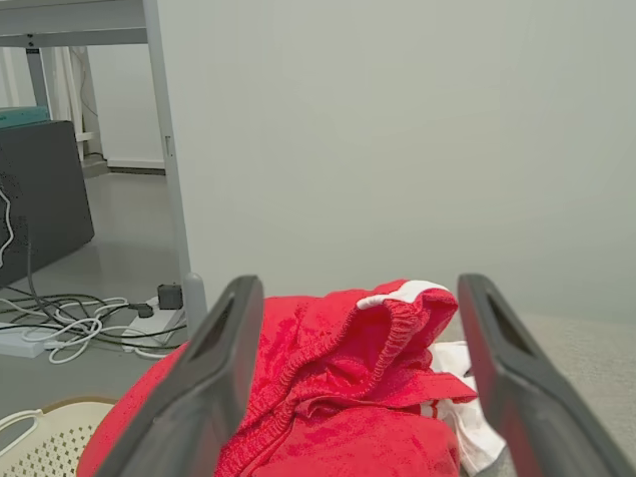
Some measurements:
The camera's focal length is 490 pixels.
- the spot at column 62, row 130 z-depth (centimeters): 172.0
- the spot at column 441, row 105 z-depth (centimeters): 71.8
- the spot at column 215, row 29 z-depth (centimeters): 80.0
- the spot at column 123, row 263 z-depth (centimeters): 172.9
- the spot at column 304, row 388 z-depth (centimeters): 27.9
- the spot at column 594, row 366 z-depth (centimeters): 38.3
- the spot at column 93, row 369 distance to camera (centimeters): 109.0
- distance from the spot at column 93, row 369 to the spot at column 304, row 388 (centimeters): 95.8
